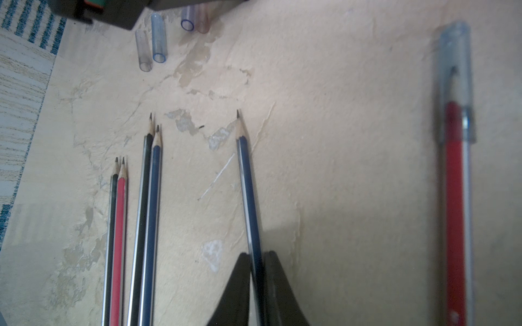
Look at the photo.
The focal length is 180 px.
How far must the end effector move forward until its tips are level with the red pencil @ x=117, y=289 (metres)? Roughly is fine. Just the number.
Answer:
0.02
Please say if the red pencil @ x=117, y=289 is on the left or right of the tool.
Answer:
left
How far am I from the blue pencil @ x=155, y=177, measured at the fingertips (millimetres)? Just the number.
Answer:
101
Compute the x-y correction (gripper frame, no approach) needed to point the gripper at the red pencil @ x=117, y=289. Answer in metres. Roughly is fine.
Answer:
left 0.11, down 0.06
